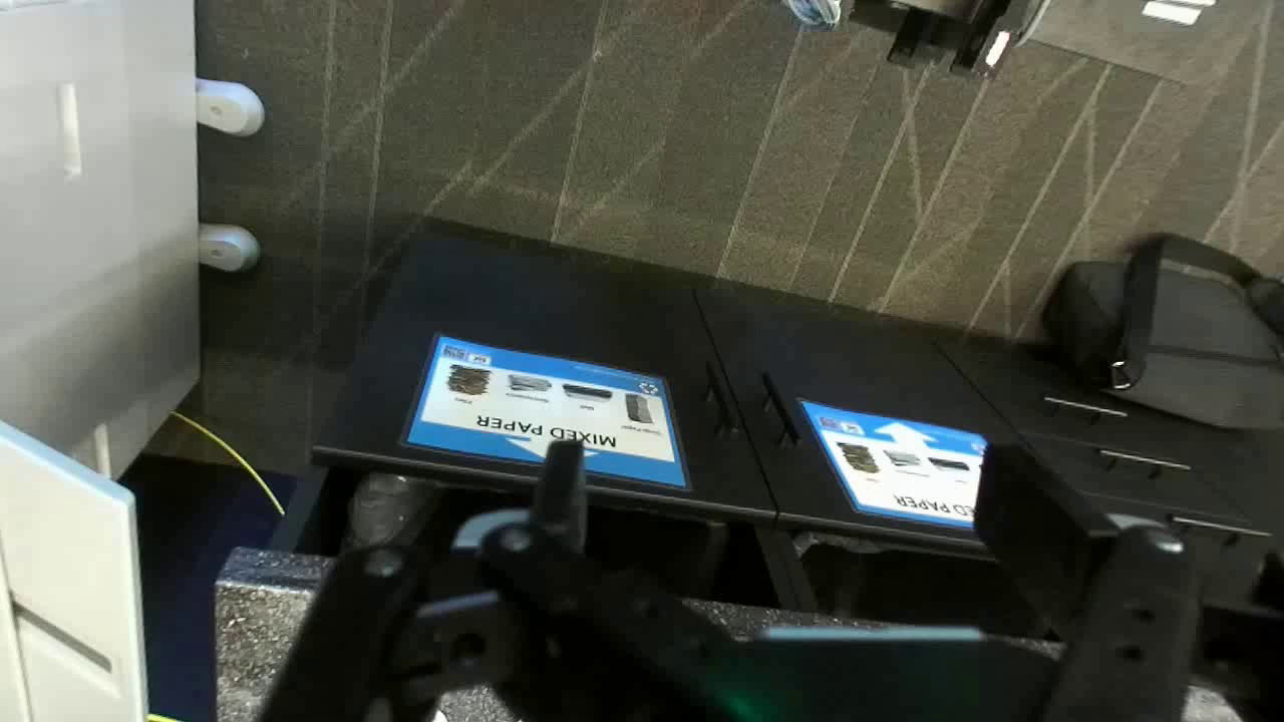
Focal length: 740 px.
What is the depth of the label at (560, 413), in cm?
80.6
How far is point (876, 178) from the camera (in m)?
1.273
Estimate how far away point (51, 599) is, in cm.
43.5
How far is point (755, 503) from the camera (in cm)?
75.3
